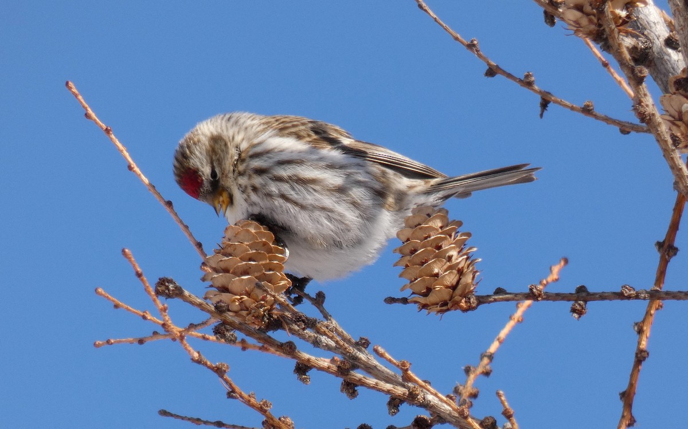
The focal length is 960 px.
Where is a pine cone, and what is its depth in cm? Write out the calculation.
Pixel: (247, 271)
Opposite edges: (245, 220), (251, 325)
Size in the image = √((251 − 245)² + (325 − 220)²) = 105 px
True size ≈ 3.1 cm
Depth = focal length × true size ÷ size in the image = 960 × 3.1 ÷ 105 = 28.3 cm
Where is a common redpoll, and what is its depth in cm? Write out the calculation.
Pixel: (314, 186)
Opposite edges: (174, 164), (534, 178)
Size in the image = √((534 − 174)² + (178 − 164)²) = 360 px
True size ≈ 14.0 cm
Depth = focal length × true size ÷ size in the image = 960 × 14.0 ÷ 360 = 37.3 cm
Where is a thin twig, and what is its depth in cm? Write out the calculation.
Pixel: (136, 170)
Opposite edges: (67, 81), (205, 256)
Size in the image = √((205 − 67)² + (256 − 81)²) = 223 px
True size ≈ 6.6 cm
Depth = focal length × true size ÷ size in the image = 960 × 6.6 ÷ 223 = 28.4 cm
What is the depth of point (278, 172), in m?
0.367
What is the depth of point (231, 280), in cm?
27.6
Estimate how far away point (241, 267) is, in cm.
28.1
